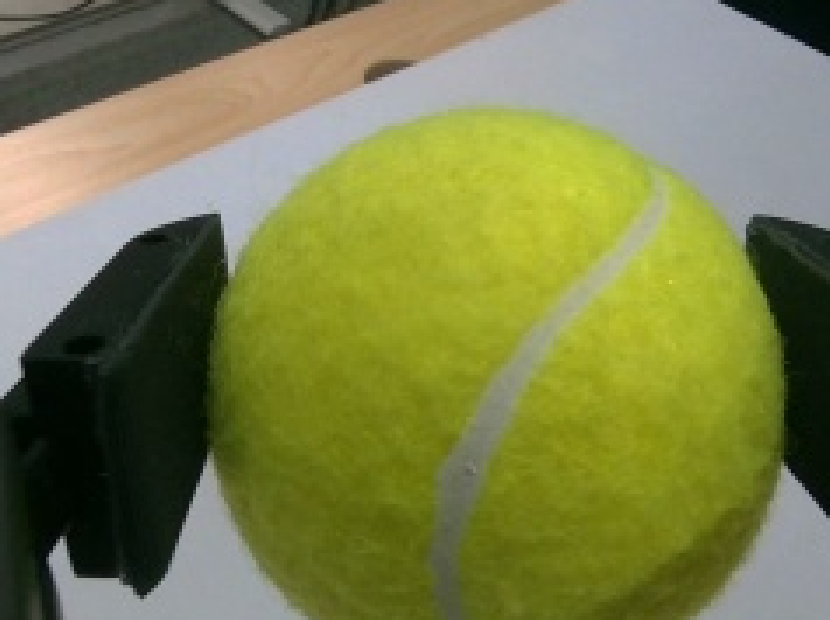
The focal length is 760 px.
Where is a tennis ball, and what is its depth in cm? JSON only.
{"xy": [499, 408], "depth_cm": 7.3}
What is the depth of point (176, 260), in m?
0.094
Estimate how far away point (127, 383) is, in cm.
7.6
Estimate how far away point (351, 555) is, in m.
0.081
